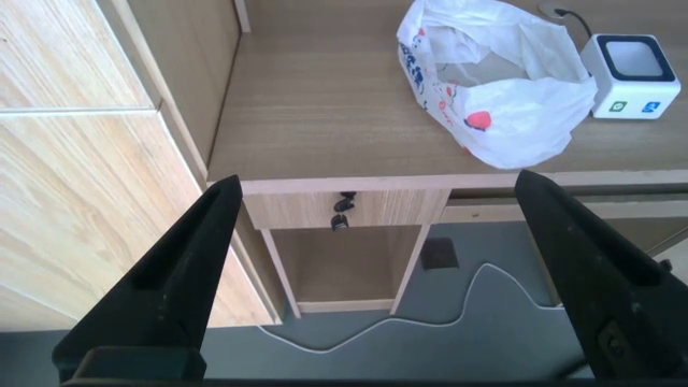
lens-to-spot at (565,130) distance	0.429m.
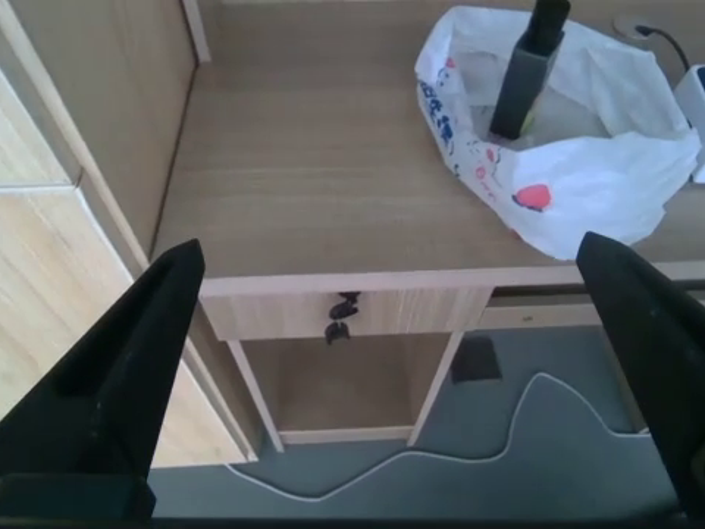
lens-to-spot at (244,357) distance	0.614m.
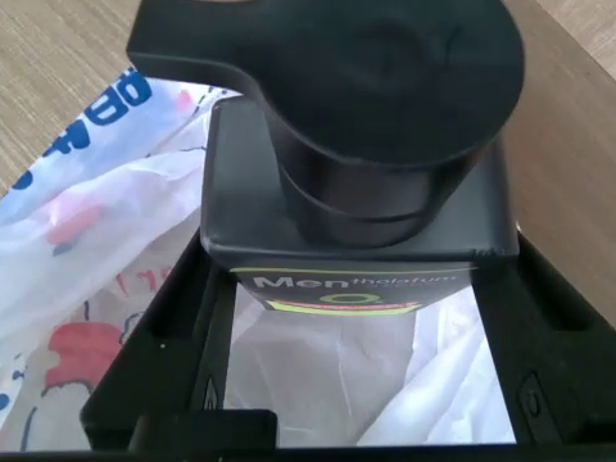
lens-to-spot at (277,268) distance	0.095m.
